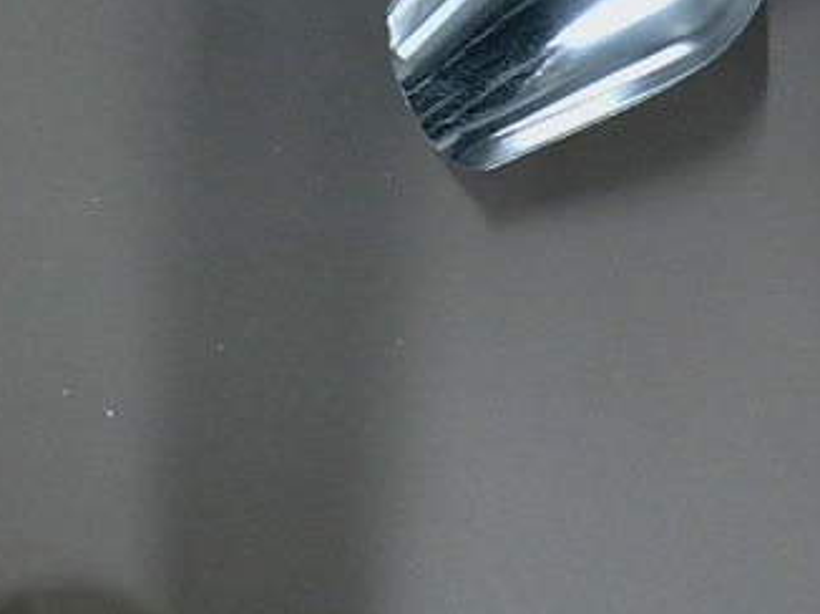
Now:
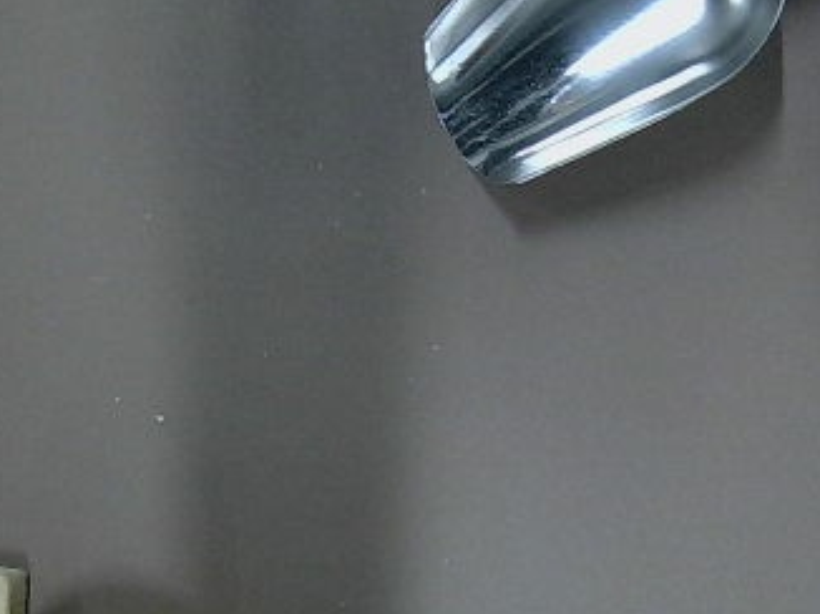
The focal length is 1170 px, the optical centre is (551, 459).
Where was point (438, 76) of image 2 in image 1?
[403, 52]
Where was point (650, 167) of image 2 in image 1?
[627, 152]
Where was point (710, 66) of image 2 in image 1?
[692, 46]
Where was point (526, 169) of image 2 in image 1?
[498, 154]
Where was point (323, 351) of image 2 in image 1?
[282, 343]
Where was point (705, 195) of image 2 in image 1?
[685, 182]
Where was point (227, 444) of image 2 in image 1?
[181, 440]
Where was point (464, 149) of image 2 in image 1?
[430, 131]
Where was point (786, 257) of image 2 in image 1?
[769, 250]
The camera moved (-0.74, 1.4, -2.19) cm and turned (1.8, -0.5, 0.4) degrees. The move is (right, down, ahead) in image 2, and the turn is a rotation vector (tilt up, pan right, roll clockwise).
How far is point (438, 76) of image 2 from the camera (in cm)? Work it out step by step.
Match in image 1: (403, 52)
Lens distortion: small
Without the rotation = (403, 52) rotated by (-1.8, 0.5, -0.4) degrees = (412, 94)
Shift in x = 412 - 438 = -26 px
Pixels from centre = 412 - 551 = -139 px
Depth = (focal length * move right - pixels from centre * move ahead) / shift = (1170 * (-0.74) - (-139) * (-2.19)) / (-26) = (-865.8 - 304.41) / (-26) = -1170.21 / (-26) = 45.0 cm
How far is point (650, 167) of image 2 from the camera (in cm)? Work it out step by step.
Match in image 1: (627, 152)
Lens distortion: small
Without the rotation = (627, 152) rotated by (-1.8, 0.5, -0.4) degrees = (635, 190)
Shift in y = 190 - 167 = 23 px
Pixels from centre = 190 - 459 = -269 px
Depth = (focal length * move down - pixels from centre * move ahead) / shift = (1170 * 1.4 - (-269) * (-2.19)) / 23 = (1638 - 589.11) / 23 = 1048.89 / 23 = 45.6 cm
